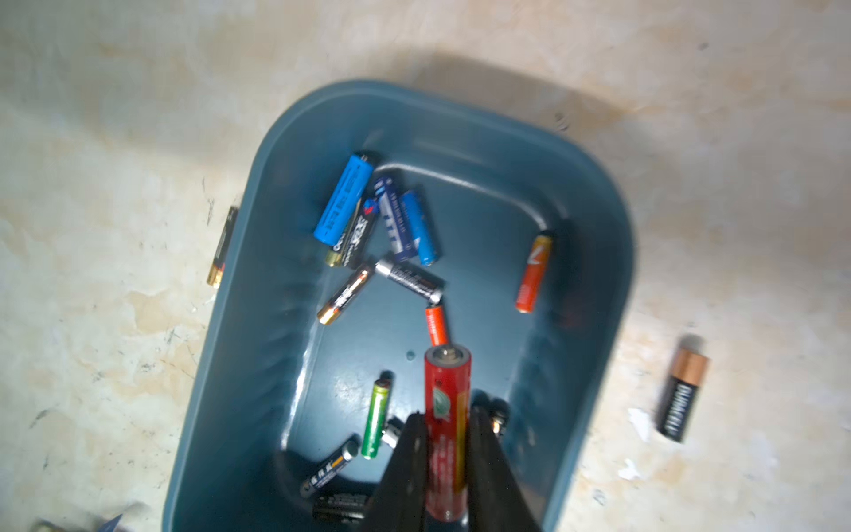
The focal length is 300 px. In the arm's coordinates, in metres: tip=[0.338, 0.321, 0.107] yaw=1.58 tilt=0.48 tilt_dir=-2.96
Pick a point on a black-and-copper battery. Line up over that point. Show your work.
Black-and-copper battery: pixel (353, 287)
Going straight down, the gripper lands at: (448, 434)
Error right in the picture ≈ -0.061 m
Error up in the picture ≈ 0.038 m
Picture right, in the arm's axes = (cos(yaw), sin(yaw)) = (cos(1.58), sin(1.58)) = (-0.009, 1.000)
Picture up, in the arm's axes = (-sin(yaw), cos(yaw)) = (-1.000, -0.009)
Move = error right × picture right + error up × picture up = -0.061 × (-0.009, 1.000) + 0.038 × (-1.000, -0.009) = (-0.037, -0.061) m
Target = tip + move = (0.338, 0.321) + (-0.037, -0.061) = (0.301, 0.260) m
Distance to move = √((-0.037)² + (-0.061)²) = 0.071 m
Lined up to begin with (within 0.02 m)? 0.071 ≥ 0.02, so no
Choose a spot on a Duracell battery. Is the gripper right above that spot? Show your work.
Duracell battery: pixel (689, 364)
Going straight down, the gripper lands at: (448, 434)
Error right in the picture ≈ 0.131 m
Error up in the picture ≈ 0.000 m
Picture right, in the arm's axes = (cos(yaw), sin(yaw)) = (cos(1.58), sin(1.58)) = (-0.009, 1.000)
Picture up, in the arm's axes = (-sin(yaw), cos(yaw)) = (-1.000, -0.009)
Move = error right × picture right + error up × picture up = 0.131 × (-0.009, 1.000) + 0.000 × (-1.000, -0.009) = (-0.001, 0.131) m
Target = tip + move = (0.338, 0.321) + (-0.001, 0.131) = (0.337, 0.452) m
Distance to move = √((-0.001)² + 0.131²) = 0.131 m
Lined up (within 0.02 m)? 0.131 ≥ 0.02, so no
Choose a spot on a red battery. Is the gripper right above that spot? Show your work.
Red battery: pixel (447, 359)
Going straight down, the gripper lands at: (448, 434)
Error right in the picture ≈ 0.000 m
Error up in the picture ≈ 0.027 m
Picture right, in the arm's axes = (cos(yaw), sin(yaw)) = (cos(1.58), sin(1.58)) = (-0.009, 1.000)
Picture up, in the arm's axes = (-sin(yaw), cos(yaw)) = (-1.000, -0.009)
Move = error right × picture right + error up × picture up = 0.000 × (-0.009, 1.000) + 0.027 × (-1.000, -0.009) = (-0.027, 0.000) m
Target = tip + move = (0.338, 0.321) + (-0.027, 0.000) = (0.311, 0.321) m
Distance to move = √((-0.027)² + 0.000²) = 0.027 m
Lined up (within 0.02 m)? 0.027 ≥ 0.02, so no
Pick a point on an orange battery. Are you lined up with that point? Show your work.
Orange battery: pixel (536, 263)
Going straight down, the gripper lands at: (448, 434)
Error right in the picture ≈ 0.047 m
Error up in the picture ≈ 0.053 m
Picture right, in the arm's axes = (cos(yaw), sin(yaw)) = (cos(1.58), sin(1.58)) = (-0.009, 1.000)
Picture up, in the arm's axes = (-sin(yaw), cos(yaw)) = (-1.000, -0.009)
Move = error right × picture right + error up × picture up = 0.047 × (-0.009, 1.000) + 0.053 × (-1.000, -0.009) = (-0.053, 0.047) m
Target = tip + move = (0.338, 0.321) + (-0.053, 0.047) = (0.285, 0.368) m
Distance to move = √((-0.053)² + 0.047²) = 0.071 m
Lined up (within 0.02 m)? 0.071 ≥ 0.02, so no
